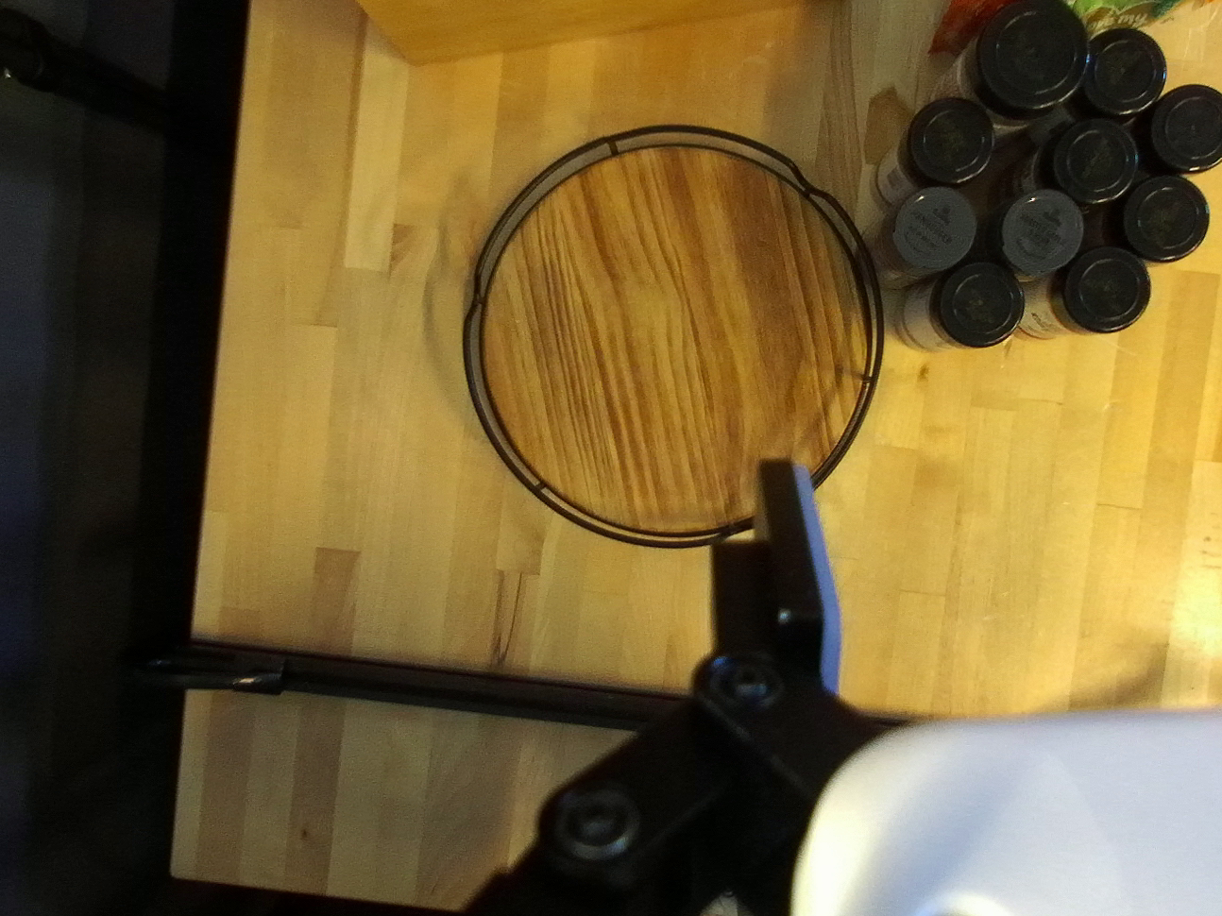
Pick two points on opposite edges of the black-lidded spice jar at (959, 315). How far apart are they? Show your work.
Real size ≈ 3.9 cm
Edge pixels: (956, 268), (961, 346)
Apparent size = √((961 − 956)² + (346 − 268)²) = 78 px
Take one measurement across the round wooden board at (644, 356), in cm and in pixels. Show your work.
Real size ≈ 23.9 cm
Edge pixels: (497, 447), (842, 236)
Apparent size = √((842 − 497)² + (447 − 236)²) = 404 px
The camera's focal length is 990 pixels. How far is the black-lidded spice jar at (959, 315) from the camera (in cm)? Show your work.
Depth = focal length × real size ÷ apparent size = 990 × 3.9 ÷ 78 = 49.5 cm
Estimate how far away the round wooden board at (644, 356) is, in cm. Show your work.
Depth = focal length × real size ÷ apparent size = 990 × 23.9 ÷ 404 = 58.6 cm
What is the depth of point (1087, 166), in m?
0.496
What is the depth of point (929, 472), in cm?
61.3
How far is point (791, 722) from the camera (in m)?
0.099
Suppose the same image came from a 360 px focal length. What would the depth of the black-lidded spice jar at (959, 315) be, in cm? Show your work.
Depth = focal length × real size ÷ apparent size = 360 × 3.9 ÷ 78 = 18.0 cm
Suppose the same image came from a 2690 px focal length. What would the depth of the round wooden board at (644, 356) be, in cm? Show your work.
Depth = focal length × real size ÷ apparent size = 2690 × 23.9 ÷ 404 = 159.1 cm
